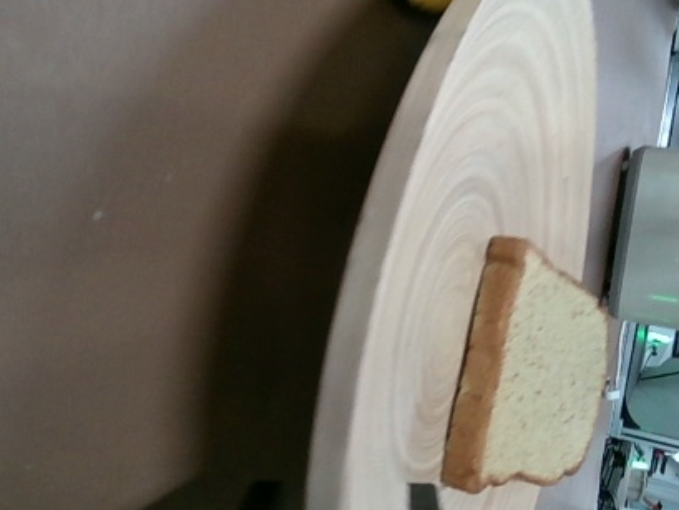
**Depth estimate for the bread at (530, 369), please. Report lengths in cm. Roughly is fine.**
The bread at (530, 369) sits about 30 cm away.

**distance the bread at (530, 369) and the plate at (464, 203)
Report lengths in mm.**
Around 101 mm.

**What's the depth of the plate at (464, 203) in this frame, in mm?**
About 244 mm.

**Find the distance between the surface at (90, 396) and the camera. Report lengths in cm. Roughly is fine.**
Estimated at 12 cm.

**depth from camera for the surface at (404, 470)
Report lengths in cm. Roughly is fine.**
I'd say 23 cm.

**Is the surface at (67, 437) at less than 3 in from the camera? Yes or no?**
no

